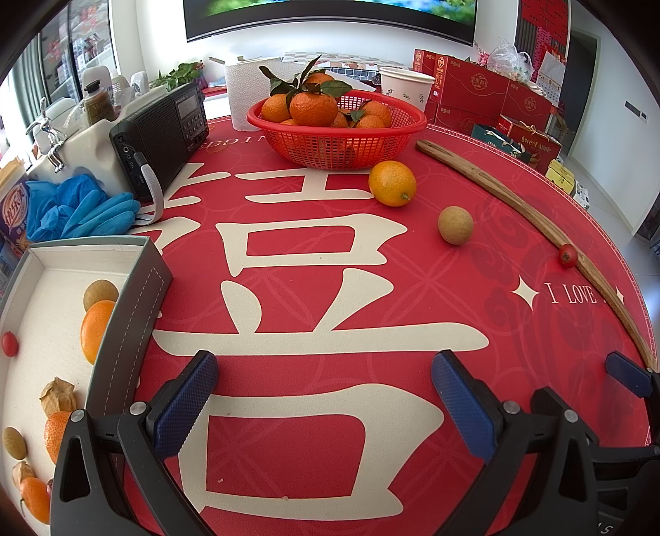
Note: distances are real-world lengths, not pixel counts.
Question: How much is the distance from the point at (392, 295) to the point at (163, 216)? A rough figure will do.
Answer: approx 19 centimetres

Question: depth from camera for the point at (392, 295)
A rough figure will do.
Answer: The point at (392, 295) sits about 13 centimetres away.

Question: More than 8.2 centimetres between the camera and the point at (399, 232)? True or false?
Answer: true

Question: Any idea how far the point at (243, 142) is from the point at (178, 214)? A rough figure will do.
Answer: Estimated: 13 centimetres.

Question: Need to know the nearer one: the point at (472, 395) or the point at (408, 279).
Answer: The point at (472, 395), by the look of it.

